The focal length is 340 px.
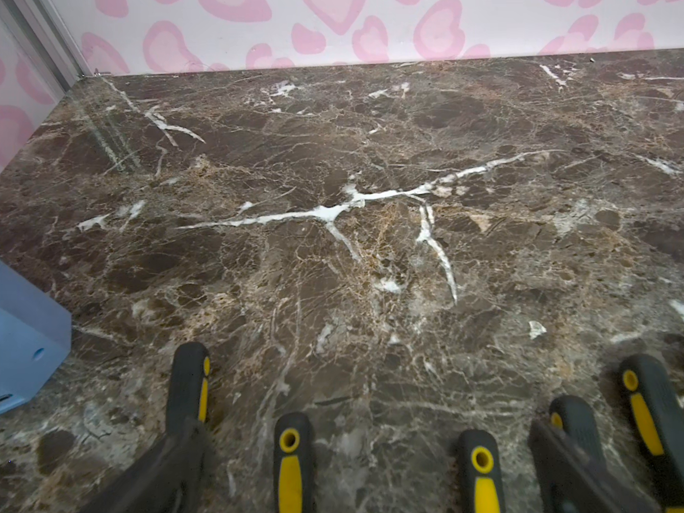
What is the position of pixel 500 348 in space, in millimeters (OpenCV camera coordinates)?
(83, 45, 175)

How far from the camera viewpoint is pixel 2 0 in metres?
0.324

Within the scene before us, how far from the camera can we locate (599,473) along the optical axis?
7.2cm

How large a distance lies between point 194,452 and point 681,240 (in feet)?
0.927

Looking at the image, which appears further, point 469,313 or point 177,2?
point 177,2

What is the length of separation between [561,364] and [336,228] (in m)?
0.147

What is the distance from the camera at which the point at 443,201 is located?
0.776ft

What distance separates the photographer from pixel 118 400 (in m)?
0.177

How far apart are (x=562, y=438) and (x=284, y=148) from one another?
0.256 m

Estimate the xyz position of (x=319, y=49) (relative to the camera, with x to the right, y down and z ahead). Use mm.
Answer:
(-24, -218, 380)

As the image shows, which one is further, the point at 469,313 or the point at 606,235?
the point at 606,235

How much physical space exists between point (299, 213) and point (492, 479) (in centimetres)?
17.6

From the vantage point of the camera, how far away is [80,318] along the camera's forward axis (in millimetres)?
205

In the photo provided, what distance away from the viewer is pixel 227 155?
28.2 cm

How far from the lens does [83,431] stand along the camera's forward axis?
17.0 centimetres

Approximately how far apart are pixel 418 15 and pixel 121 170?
319mm

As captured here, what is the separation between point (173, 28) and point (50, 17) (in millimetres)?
110

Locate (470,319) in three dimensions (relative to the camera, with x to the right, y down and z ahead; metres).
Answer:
(0.071, 0.032, 0.185)

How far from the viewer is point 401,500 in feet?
0.471

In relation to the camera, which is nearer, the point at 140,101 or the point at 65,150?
the point at 65,150

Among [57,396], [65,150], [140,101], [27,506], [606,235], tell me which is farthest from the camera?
[140,101]

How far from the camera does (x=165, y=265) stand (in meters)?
0.222

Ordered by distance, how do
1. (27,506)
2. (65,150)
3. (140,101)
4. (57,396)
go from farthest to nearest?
(140,101)
(65,150)
(57,396)
(27,506)
